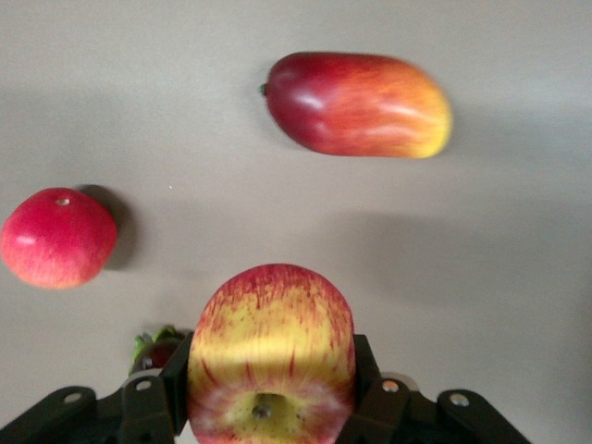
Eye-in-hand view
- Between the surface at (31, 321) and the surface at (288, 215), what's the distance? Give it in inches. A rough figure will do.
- 12 in
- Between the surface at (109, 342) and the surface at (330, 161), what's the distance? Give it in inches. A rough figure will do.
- 11 in
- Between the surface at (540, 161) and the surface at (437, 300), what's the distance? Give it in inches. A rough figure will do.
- 5 in
